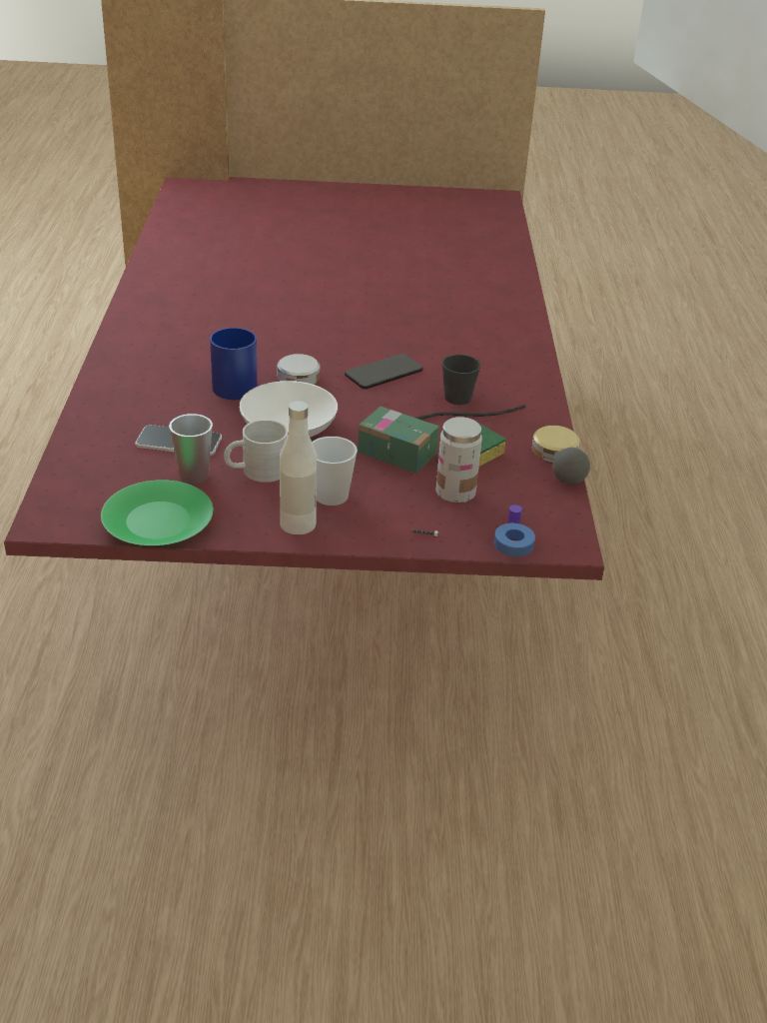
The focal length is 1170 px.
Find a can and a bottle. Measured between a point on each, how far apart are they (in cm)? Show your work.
Can: at (552, 442), depth: about 215.4 cm
Bottle: at (298, 475), depth: about 188.2 cm
Offset across the image: about 45.2 cm
Depth offset = 215.4 - 188.2 = 27.2 cm
Distance = sqrt(offset across the image^2 + depth offset^2) = sqrt(45.2^2 + 27.2^2) = 52.8 cm
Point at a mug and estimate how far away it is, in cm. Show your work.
Position in the image: (260, 450)
Edge pixels: (249, 477), (260, 419)
Size in the image = sqrt((260 - 249)^2 + (477 - 419)^2) = 59 px
True size: about 10.7 cm
Depth = focal length * true size / size in the image = 1170 * 10.7 / 59 = 212.2 cm
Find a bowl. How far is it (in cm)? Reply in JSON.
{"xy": [279, 399], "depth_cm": 226.4}
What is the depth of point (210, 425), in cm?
202.4
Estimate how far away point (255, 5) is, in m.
2.977
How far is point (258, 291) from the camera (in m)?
2.678
